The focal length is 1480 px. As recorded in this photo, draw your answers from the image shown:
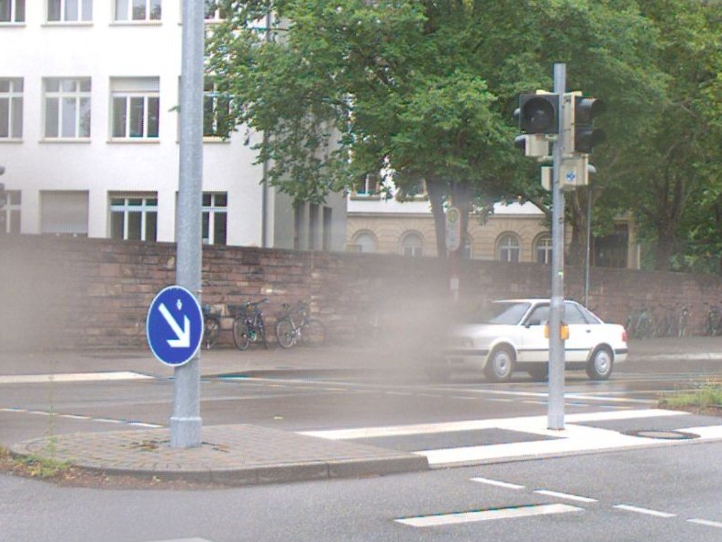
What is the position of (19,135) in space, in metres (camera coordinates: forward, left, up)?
(48.67, 11.12, 4.20)

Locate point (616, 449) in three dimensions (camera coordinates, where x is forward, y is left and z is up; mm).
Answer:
(13061, -2265, -1510)

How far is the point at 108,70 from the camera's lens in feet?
157

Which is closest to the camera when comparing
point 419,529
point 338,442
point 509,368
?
point 419,529

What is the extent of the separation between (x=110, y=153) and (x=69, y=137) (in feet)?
5.18

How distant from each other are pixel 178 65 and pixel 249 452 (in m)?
37.0

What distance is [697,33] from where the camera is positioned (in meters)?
40.9

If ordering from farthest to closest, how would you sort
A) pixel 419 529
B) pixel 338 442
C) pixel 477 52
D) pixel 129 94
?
pixel 129 94 → pixel 477 52 → pixel 338 442 → pixel 419 529

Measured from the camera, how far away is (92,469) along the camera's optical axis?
10.4m

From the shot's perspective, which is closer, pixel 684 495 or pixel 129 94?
pixel 684 495

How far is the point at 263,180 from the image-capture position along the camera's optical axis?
153 feet

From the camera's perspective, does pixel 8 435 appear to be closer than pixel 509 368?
Yes

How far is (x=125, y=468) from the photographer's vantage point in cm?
1037

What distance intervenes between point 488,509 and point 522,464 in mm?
2331

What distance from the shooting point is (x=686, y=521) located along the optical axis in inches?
376

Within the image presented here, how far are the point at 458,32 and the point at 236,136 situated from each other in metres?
11.8

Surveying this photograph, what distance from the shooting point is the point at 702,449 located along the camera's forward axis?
1339cm

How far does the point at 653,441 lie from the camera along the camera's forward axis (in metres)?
13.7

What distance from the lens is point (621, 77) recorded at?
37310mm

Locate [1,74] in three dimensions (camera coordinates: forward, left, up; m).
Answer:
(48.51, 11.69, 6.06)

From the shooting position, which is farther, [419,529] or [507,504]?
[507,504]

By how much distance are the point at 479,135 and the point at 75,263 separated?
10.3 metres

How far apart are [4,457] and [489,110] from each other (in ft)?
81.0
